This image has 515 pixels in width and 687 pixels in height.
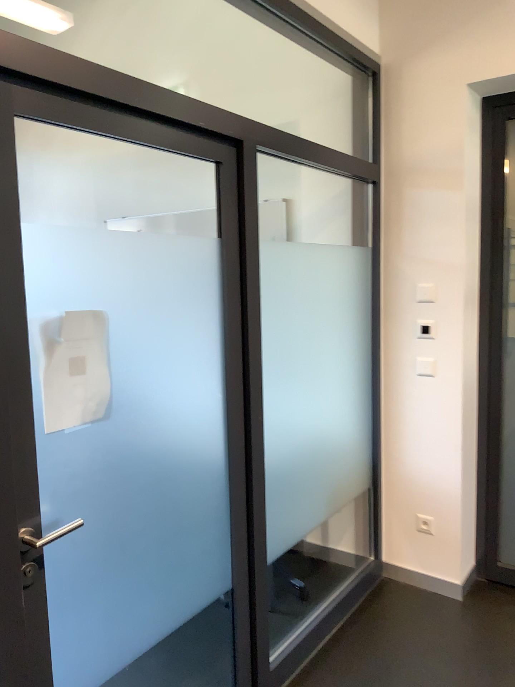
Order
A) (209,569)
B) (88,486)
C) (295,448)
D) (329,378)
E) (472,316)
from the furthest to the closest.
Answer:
(472,316) → (329,378) → (295,448) → (209,569) → (88,486)

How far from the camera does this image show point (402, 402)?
2908 mm

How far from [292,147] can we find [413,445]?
63.3 inches

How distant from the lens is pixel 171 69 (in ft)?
11.7

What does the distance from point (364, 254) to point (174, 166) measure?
56.2 inches

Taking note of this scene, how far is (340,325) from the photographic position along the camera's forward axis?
2.86 meters

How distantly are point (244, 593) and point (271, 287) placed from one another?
42.8 inches

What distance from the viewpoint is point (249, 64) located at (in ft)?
10.7

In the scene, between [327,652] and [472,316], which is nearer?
[327,652]

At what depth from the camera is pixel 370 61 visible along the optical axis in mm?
2762

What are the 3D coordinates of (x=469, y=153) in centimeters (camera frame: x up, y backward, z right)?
(86, -268, 100)

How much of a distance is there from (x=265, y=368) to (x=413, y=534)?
1455mm

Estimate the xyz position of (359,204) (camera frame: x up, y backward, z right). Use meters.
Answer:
(0.67, -2.90, 0.52)

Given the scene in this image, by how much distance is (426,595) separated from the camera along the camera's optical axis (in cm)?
285

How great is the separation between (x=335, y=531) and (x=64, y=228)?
237 cm

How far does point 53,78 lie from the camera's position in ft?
4.36

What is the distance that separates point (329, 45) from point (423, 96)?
1.65 ft

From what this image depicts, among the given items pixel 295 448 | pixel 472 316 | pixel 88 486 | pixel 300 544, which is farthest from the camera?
pixel 300 544

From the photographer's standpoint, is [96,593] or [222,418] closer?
[96,593]

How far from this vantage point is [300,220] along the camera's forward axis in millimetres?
3168

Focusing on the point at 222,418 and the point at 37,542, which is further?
the point at 222,418

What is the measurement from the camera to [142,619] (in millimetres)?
1663

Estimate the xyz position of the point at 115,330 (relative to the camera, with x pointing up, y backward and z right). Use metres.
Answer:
(0.02, -1.55, -0.38)
